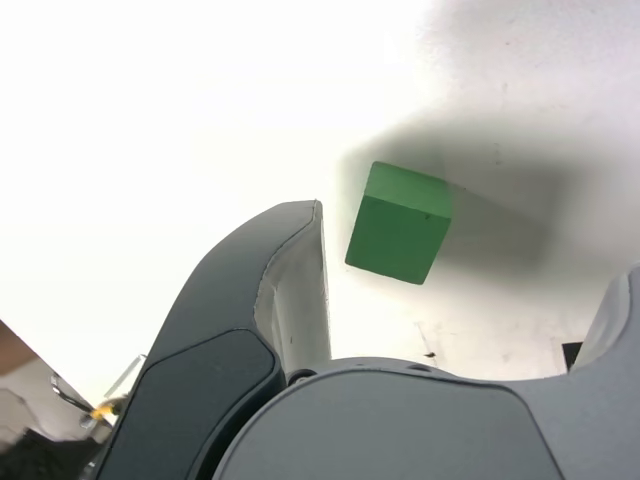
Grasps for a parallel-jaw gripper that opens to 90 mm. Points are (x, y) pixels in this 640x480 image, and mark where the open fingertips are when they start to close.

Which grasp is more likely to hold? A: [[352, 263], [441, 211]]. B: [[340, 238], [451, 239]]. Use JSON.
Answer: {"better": "B", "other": "finger_hits_object"}

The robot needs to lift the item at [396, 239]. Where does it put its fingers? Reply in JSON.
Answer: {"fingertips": [[340, 196], [457, 227]]}

